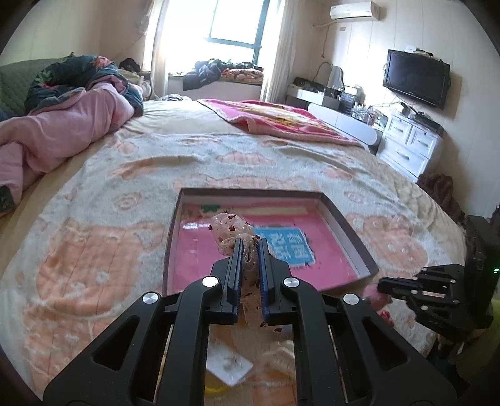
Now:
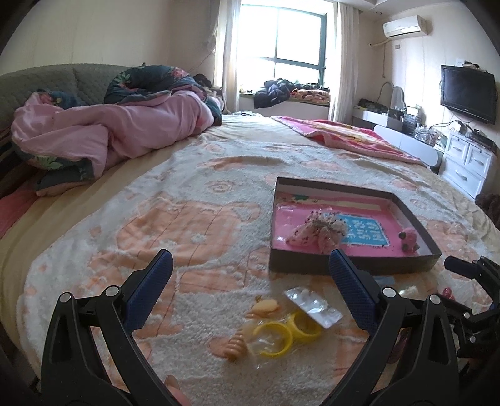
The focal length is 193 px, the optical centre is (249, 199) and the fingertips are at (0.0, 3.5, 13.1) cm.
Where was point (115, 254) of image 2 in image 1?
[38, 306]
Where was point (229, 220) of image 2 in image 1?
[131, 249]
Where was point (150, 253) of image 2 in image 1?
[64, 302]
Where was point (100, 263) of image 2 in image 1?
[30, 318]
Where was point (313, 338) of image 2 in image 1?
[221, 393]
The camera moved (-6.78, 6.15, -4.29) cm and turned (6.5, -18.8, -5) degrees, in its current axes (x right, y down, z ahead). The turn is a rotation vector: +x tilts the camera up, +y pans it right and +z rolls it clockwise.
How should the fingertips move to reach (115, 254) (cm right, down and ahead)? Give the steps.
In image 1: (38, 306)
Lens distortion: too large to triangulate
Depth ≈ 22.3 cm
Right of the camera ≈ -19.5 cm
Down from the camera ≈ 8.1 cm
From the fingertips = (right, down, depth) - fingertips = (-19.5, 8.1, 22.3) - (0.0, 3.5, 13.1) = (-19.5, 4.6, 9.2) cm
Between the fingers? no
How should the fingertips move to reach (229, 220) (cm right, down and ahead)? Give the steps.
In image 1: (131, 249)
Lens distortion: too large to triangulate
Depth ≈ 33.6 cm
Right of the camera = (x - centre x) × depth / focal length = (229 - 249) × 33.6 / 193 = -3.5 cm
Down from the camera = (y - centre y) × depth / focal length = (220 - 199) × 33.6 / 193 = 3.7 cm
From the fingertips = (right, down, depth) - fingertips = (-3.5, 3.7, 33.6) - (0.0, 3.5, 13.1) = (-3.5, 0.2, 20.5) cm
Between the fingers? no
